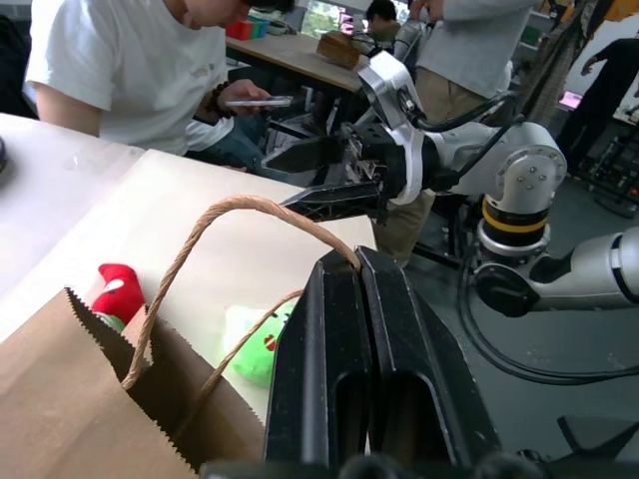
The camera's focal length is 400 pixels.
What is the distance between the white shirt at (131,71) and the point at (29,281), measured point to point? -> approximately 52.9 cm
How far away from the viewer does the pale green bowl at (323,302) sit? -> I can't tell, because I don't see any pale green bowl.
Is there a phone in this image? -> yes
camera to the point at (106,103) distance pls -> approximately 73.0 cm
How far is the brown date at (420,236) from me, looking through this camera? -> I don't see any brown date in this image.
